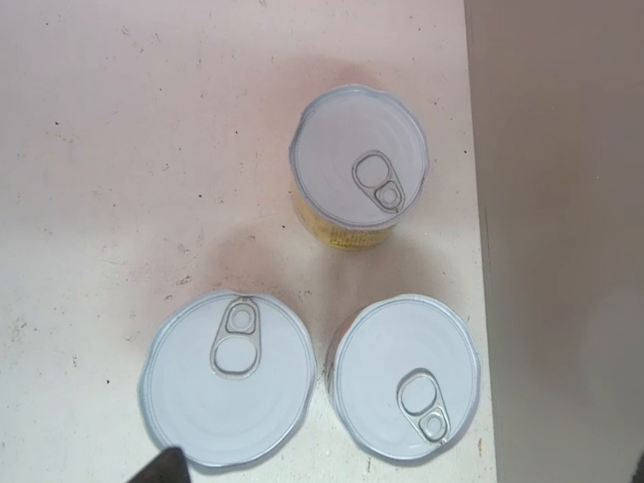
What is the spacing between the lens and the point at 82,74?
30.4cm

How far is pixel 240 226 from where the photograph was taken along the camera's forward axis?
0.292 metres

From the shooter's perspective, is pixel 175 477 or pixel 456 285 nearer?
pixel 175 477

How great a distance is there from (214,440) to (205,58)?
0.213 m

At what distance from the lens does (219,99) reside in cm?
30.5

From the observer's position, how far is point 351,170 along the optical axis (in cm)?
23.8

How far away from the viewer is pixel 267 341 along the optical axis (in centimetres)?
22.4

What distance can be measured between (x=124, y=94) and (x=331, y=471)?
0.794 ft

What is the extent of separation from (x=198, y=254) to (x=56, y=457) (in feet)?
0.377

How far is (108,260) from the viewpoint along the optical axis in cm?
28.7

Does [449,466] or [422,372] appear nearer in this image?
[422,372]

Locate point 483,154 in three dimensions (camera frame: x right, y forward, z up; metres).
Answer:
(0.109, 0.292, 0.055)

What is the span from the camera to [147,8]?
1.025ft

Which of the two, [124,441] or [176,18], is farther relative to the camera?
[176,18]

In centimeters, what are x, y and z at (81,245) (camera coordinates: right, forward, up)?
(-13.0, 28.7, -0.1)

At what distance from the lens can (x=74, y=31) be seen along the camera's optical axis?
30.8cm

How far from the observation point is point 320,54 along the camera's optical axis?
31.3cm

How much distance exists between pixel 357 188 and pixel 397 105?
0.049 m

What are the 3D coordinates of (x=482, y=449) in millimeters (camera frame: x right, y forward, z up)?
(100, 276, -119)

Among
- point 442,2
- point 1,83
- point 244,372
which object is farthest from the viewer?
point 442,2

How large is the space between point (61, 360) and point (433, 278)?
0.210m

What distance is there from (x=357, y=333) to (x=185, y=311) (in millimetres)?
78

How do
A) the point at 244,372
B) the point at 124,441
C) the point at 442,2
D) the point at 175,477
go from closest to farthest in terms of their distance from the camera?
the point at 175,477 → the point at 244,372 → the point at 124,441 → the point at 442,2
